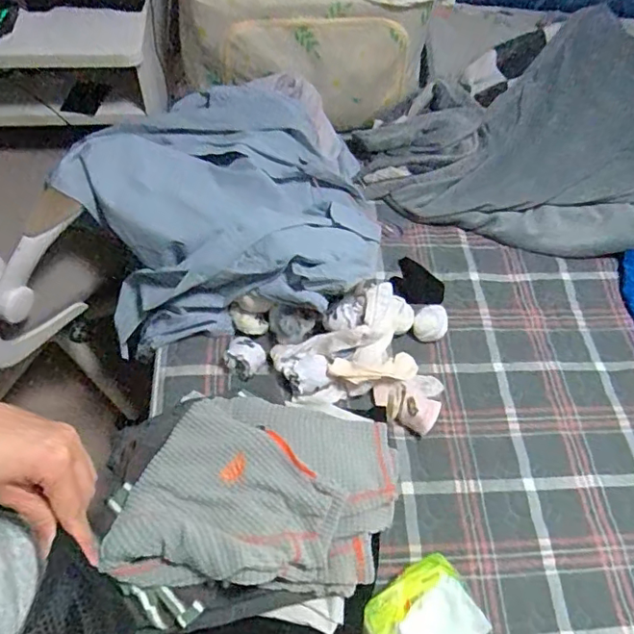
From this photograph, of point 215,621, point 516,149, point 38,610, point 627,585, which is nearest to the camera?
point 38,610

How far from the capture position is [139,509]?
66.0cm

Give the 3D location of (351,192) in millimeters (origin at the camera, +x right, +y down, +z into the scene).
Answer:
(70, -249, 1076)

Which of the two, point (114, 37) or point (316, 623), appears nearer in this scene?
point (316, 623)

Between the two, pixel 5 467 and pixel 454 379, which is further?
pixel 454 379

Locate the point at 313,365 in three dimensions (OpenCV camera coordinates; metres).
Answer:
(-0.005, 0.075, 0.864)

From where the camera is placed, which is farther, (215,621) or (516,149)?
(516,149)

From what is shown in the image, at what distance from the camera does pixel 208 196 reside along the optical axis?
35.05 inches

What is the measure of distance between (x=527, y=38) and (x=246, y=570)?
1.297 meters

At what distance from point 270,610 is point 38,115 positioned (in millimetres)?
1003

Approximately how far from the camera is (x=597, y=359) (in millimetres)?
947

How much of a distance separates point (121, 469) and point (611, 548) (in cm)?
69.1

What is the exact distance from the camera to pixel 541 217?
1.096 m

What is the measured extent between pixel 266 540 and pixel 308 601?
100 millimetres

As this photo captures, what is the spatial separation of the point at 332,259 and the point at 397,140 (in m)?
0.447

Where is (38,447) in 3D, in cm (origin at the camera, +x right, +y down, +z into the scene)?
(-18.6, 8.7, 37.6)

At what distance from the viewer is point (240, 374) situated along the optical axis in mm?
875

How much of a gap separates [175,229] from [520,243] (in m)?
0.674

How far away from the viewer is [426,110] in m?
1.171

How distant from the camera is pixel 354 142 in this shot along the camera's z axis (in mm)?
1162

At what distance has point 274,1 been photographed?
1.031 metres

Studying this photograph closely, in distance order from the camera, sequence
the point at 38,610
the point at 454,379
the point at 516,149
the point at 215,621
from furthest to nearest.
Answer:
the point at 516,149 > the point at 454,379 > the point at 215,621 > the point at 38,610

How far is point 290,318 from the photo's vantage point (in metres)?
0.878
